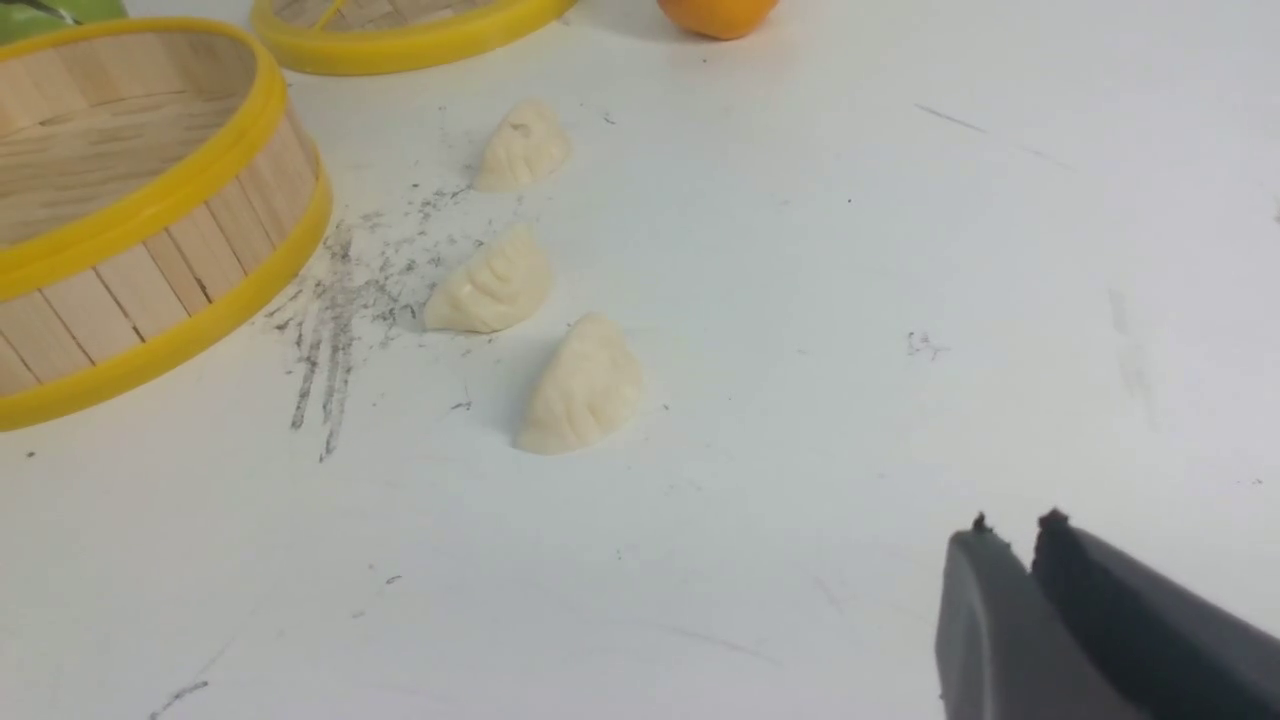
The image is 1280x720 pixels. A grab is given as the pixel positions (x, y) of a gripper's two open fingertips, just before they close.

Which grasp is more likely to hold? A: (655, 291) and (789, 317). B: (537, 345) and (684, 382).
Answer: B

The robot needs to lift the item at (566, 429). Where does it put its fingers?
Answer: [[516, 361], [672, 414]]

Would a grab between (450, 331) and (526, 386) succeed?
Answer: No

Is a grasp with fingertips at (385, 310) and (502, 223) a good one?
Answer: No

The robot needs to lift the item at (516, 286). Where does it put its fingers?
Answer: [[442, 336], [554, 241]]

